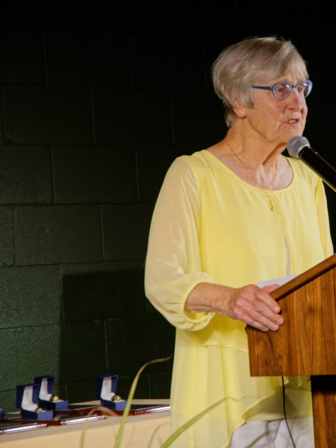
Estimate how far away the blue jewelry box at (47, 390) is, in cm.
494.4
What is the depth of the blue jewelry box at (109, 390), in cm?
504.9
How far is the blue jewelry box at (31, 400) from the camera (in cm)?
488.8
